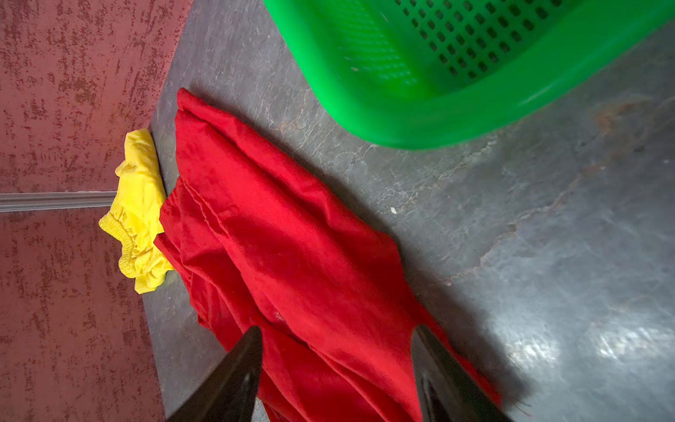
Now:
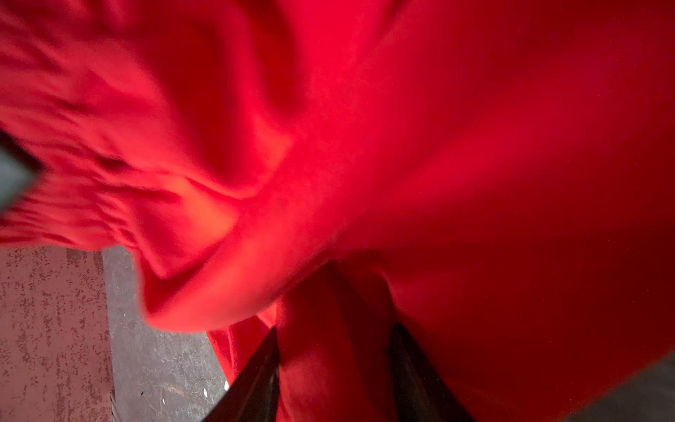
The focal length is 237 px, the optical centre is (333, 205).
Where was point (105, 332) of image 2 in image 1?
[155, 396]
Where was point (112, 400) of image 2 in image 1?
out of view
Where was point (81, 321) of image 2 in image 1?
[137, 389]
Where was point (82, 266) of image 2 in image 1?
[133, 344]
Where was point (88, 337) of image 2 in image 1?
[143, 402]
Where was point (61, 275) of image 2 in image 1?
[120, 354]
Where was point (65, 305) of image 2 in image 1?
[125, 377]
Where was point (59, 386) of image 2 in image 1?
out of view
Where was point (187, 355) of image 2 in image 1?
hidden
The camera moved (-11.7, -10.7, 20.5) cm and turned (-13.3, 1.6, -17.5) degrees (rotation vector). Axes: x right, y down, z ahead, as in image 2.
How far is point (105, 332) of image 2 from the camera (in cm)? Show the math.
In image 1: (155, 396)
Lens distortion: small, but non-square pixels can throw off triangulation
Depth by eye ≈ 55.1 cm
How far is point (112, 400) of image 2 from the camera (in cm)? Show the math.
In image 1: out of view, so can't triangulate
Depth by eye ≈ 54.4 cm
